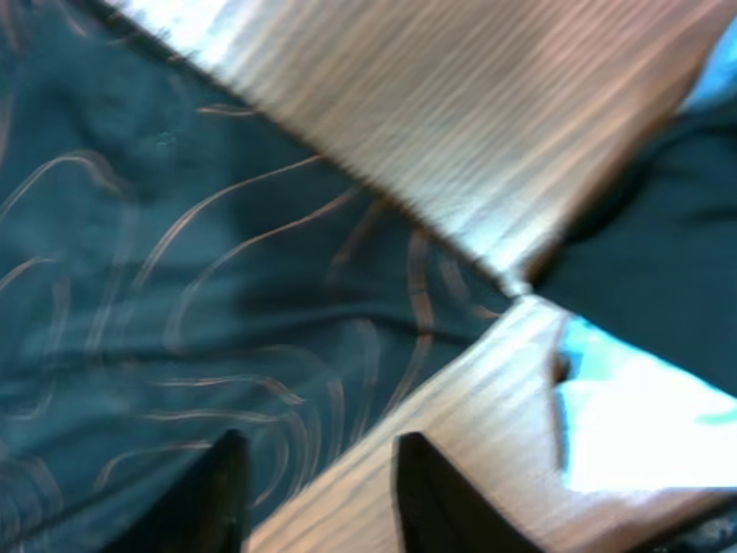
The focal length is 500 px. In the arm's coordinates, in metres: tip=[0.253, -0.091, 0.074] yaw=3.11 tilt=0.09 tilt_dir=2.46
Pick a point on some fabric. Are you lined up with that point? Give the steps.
Fabric: pixel (129, 283)
Where the gripper would land: (305, 265)
Gap right in the picture ≈ -0.060 m
Gap up in the picture ≈ -0.005 m
Picture right, in the arm's axes = (cos(yaw), sin(yaw)) = (cos(3.11), sin(3.11)) = (-1.000, 0.032)
Picture up, in the arm's axes = (-sin(yaw), cos(yaw)) = (-0.032, -1.000)
Move = gap right × picture right + gap up × picture up = -0.060 × (-1.000, 0.032) + (-0.005) × (-0.032, -1.000) = (0.060, 0.003) m
Goal = tip + move = (0.253, -0.091) + (0.060, 0.003) = (0.313, -0.088) m
Distance to move = √(0.060² + 0.003²) = 0.060 m
Lined up (within 0.02 m)? 0.060 ≥ 0.02, so no
